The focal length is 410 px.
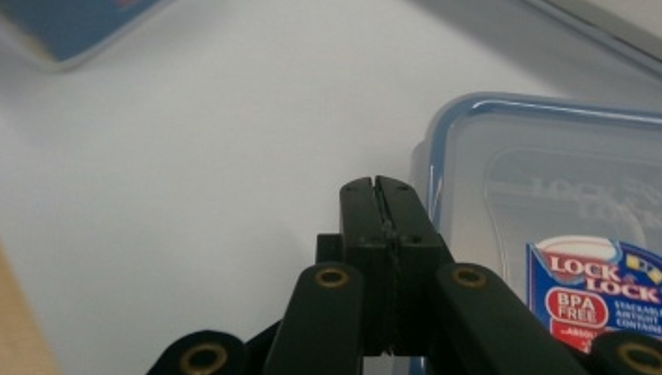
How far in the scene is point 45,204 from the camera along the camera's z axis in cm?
18.2

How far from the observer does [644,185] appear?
6.27 inches

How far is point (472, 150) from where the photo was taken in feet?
0.558

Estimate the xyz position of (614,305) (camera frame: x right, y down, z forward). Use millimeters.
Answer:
(91, 38, 128)

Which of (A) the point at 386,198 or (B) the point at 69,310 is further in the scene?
(B) the point at 69,310

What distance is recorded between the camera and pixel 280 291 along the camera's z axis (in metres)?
0.156

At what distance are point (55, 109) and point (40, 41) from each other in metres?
0.032

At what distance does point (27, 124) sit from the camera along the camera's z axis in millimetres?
204

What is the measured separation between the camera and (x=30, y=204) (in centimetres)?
18.3

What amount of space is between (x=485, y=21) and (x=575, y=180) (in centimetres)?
10.2

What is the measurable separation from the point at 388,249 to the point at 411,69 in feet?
0.476

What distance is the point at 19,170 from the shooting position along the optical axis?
192 millimetres

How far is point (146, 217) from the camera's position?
0.576ft

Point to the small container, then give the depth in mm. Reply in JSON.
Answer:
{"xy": [588, 236], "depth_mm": 147}

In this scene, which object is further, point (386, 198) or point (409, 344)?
point (386, 198)

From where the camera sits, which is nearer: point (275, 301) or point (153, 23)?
point (275, 301)

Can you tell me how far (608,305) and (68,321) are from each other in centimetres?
19.4

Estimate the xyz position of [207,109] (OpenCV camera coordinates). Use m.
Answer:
(-0.060, -0.039, 0.200)
